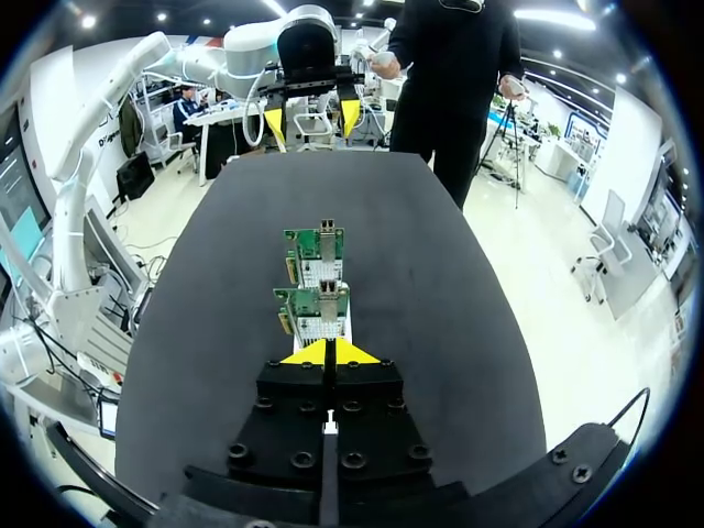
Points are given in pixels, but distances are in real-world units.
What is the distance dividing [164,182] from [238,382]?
128.43 inches

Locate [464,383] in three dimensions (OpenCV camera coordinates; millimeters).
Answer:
(170, 172, 250)

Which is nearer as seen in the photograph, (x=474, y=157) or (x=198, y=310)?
(x=198, y=310)

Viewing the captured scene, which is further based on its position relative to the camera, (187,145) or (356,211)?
(187,145)

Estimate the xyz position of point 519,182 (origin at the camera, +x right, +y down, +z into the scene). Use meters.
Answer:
(2.344, -0.985, 2.241)

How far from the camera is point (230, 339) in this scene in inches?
11.93

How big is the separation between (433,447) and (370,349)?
165 millimetres

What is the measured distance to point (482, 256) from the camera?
0.40 meters

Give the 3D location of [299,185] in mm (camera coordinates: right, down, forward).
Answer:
(-103, -187, 579)

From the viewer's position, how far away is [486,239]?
62.73 inches

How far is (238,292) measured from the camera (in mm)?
362

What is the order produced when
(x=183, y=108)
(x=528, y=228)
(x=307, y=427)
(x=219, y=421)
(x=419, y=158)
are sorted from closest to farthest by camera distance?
(x=307, y=427) → (x=219, y=421) → (x=419, y=158) → (x=528, y=228) → (x=183, y=108)

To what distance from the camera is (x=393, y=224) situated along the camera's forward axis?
467 mm

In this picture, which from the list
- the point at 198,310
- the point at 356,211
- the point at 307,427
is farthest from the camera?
the point at 356,211

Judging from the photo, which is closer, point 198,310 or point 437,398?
point 437,398

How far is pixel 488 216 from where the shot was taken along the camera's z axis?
180.2 cm

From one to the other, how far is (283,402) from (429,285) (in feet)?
1.11

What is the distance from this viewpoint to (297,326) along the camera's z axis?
0.23 meters

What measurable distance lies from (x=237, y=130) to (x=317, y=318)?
8.245 feet

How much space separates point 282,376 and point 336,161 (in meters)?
0.68

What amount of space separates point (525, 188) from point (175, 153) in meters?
5.25

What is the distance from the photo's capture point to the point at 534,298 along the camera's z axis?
120.1 centimetres

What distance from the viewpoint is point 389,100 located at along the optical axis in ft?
13.91
